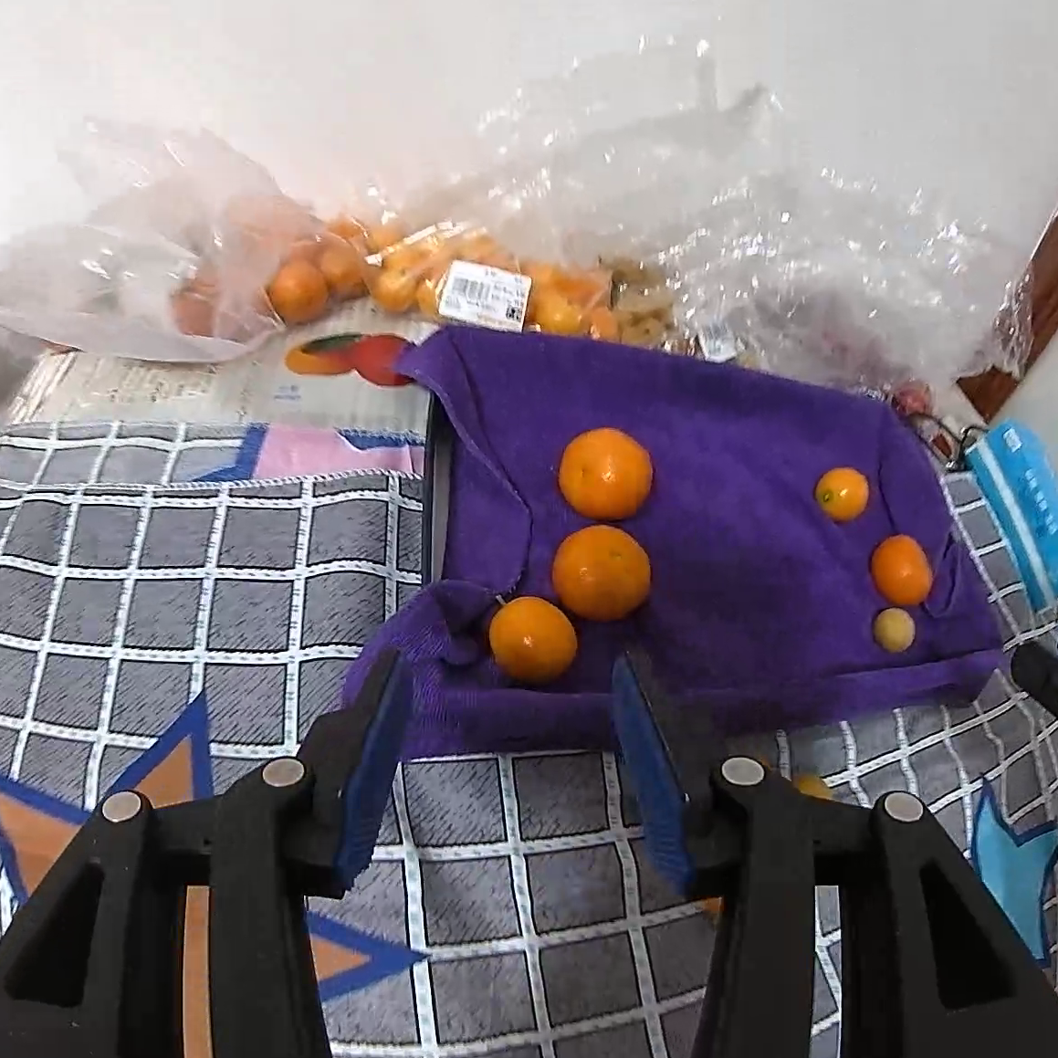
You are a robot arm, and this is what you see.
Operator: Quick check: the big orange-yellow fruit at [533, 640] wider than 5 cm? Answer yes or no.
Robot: No
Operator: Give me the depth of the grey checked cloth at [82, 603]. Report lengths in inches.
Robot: It's 8 in away.
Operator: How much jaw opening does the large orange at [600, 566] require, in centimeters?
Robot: About 4 cm across.
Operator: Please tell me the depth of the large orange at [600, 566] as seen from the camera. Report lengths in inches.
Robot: I'd estimate 9 in.
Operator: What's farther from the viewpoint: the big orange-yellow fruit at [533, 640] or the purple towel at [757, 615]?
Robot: The purple towel is more distant.
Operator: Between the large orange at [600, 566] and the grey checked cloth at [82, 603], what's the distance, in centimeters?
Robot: Straight line: 23 cm.
